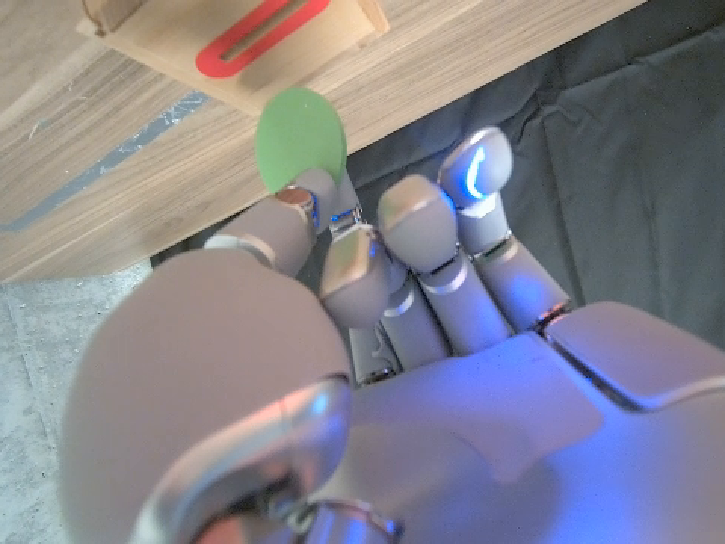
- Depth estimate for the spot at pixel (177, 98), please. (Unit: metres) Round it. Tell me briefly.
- The spot at pixel (177, 98) is at a depth of 0.31 metres.
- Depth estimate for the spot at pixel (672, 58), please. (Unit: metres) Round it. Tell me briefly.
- The spot at pixel (672, 58) is at a depth of 0.40 metres.
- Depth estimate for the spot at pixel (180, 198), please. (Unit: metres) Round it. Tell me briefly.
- The spot at pixel (180, 198) is at a depth of 0.51 metres.
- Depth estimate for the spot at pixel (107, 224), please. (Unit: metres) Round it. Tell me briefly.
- The spot at pixel (107, 224) is at a depth of 0.51 metres.
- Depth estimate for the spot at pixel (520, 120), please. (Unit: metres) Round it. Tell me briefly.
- The spot at pixel (520, 120) is at a depth of 0.46 metres.
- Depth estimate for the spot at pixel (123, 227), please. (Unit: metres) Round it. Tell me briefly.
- The spot at pixel (123, 227) is at a depth of 0.54 metres.
